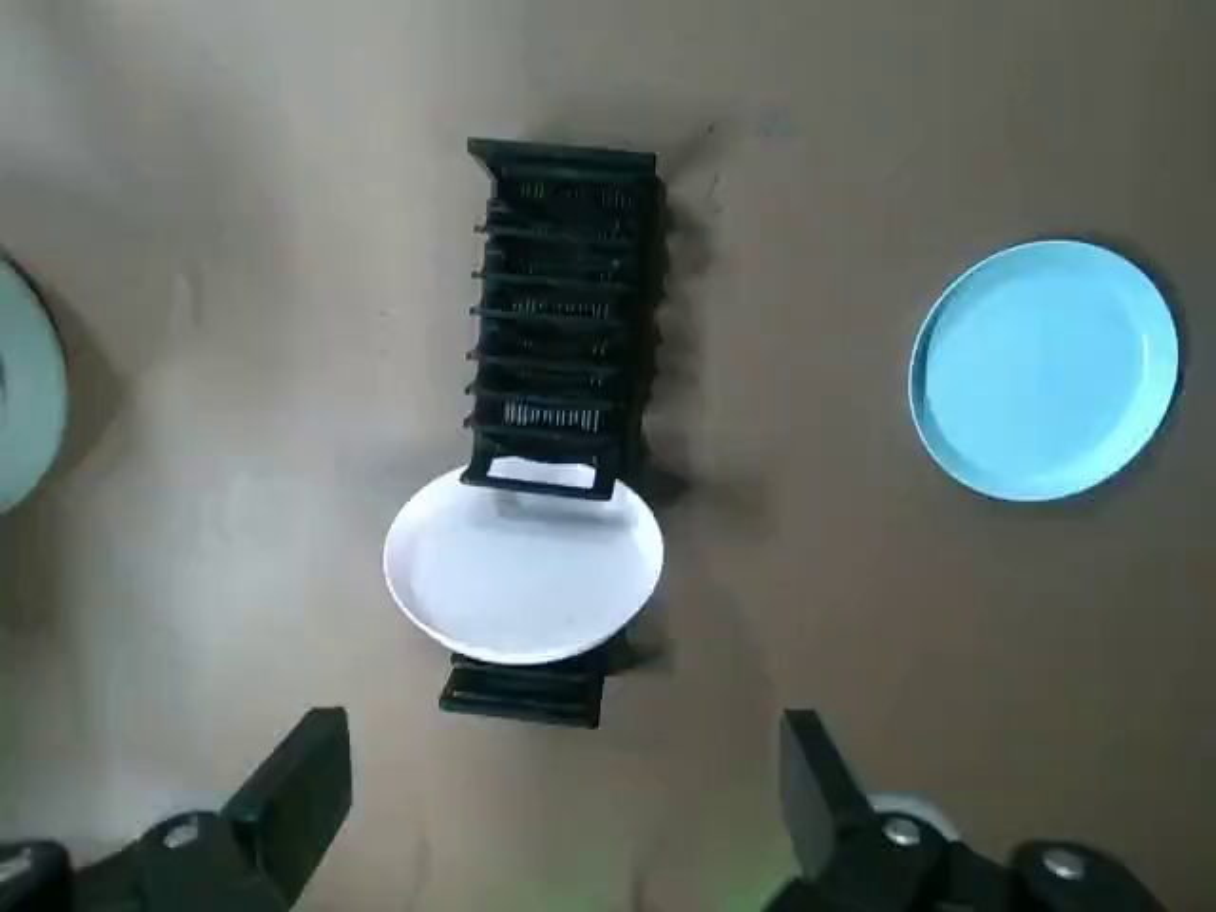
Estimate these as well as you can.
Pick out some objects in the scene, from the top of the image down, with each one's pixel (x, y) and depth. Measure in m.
black dish rack: [570, 276]; 0.515 m
light blue plate: [1044, 369]; 0.532 m
light blue plate: [33, 377]; 0.548 m
white plate: [494, 576]; 0.501 m

